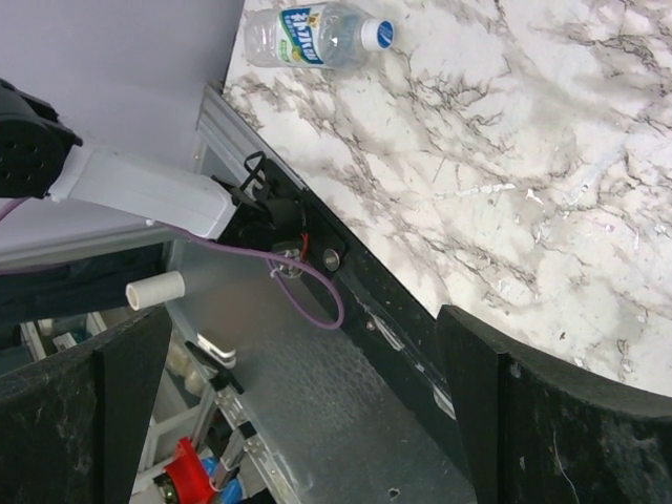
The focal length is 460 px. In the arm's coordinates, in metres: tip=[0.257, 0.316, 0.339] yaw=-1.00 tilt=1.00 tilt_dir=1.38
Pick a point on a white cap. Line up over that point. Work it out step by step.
White cap: pixel (378, 34)
Going straight down, the gripper lands at: (611, 207)
Offset right in the picture ≈ -0.209 m
Offset up in the picture ≈ 0.151 m
Picture right, in the arm's axes = (cos(yaw), sin(yaw)) = (cos(-1.00), sin(-1.00)) = (0.540, -0.841)
Picture up, in the arm's axes = (-sin(yaw), cos(yaw)) = (0.841, 0.540)
Move = offset right × picture right + offset up × picture up = -0.209 × (0.540, -0.841) + 0.151 × (0.841, 0.540) = (0.014, 0.257) m
Target = tip + move = (0.257, 0.316) + (0.014, 0.257) = (0.271, 0.573) m
Length of the move = √(0.014² + 0.257²) = 0.257 m
Lined up before the move (within 0.02 m)? 0.257 ≥ 0.02, so no
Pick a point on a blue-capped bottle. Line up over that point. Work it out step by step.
Blue-capped bottle: pixel (319, 36)
Going straight down, the gripper lands at: (611, 207)
Offset right in the picture ≈ -0.267 m
Offset up in the picture ≈ 0.154 m
Picture right, in the arm's axes = (cos(yaw), sin(yaw)) = (cos(-1.00), sin(-1.00)) = (0.540, -0.841)
Picture up, in the arm's axes = (-sin(yaw), cos(yaw)) = (0.841, 0.540)
Move = offset right × picture right + offset up × picture up = -0.267 × (0.540, -0.841) + 0.154 × (0.841, 0.540) = (-0.015, 0.308) m
Target = tip + move = (0.257, 0.316) + (-0.015, 0.308) = (0.242, 0.624) m
Length of the move = √((-0.015)² + 0.308²) = 0.308 m
Lined up before the move (within 0.02 m)? 0.308 ≥ 0.02, so no
